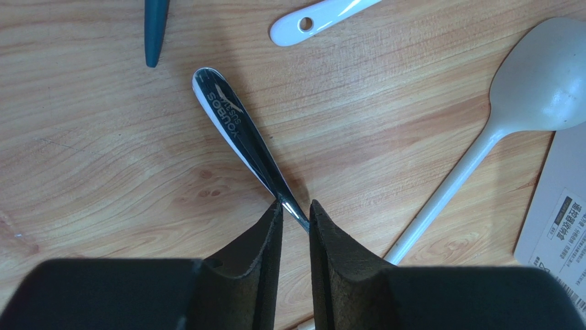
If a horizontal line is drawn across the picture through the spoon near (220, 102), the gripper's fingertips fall below it.
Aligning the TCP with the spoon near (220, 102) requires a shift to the left.
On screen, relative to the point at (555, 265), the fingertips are higher.
